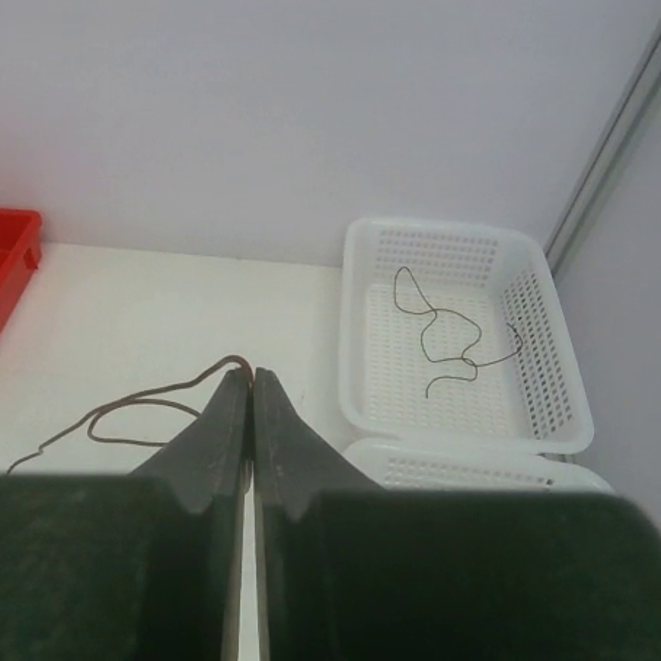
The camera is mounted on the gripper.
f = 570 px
is the long white perforated basket at pixel (526,405) more than 500 mm across no
Left or right: in which direction does the long white perforated basket at pixel (526,405) need to move to be horizontally centred, with the camera kept still? left
